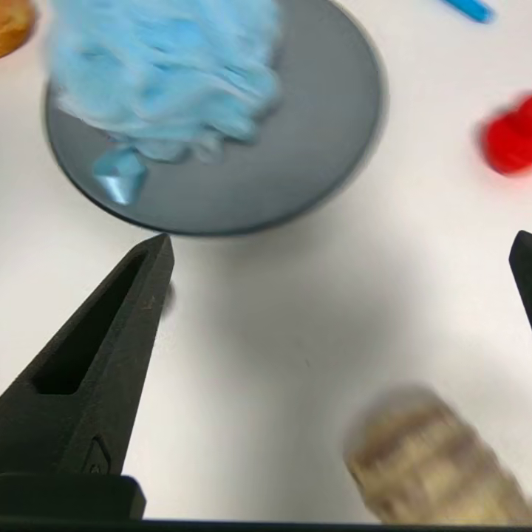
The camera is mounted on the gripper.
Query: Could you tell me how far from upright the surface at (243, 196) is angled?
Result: 77°
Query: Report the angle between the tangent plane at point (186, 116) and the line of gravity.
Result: 1°
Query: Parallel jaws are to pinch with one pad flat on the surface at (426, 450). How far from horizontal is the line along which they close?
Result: 80°
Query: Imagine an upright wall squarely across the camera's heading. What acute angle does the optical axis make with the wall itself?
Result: 25°
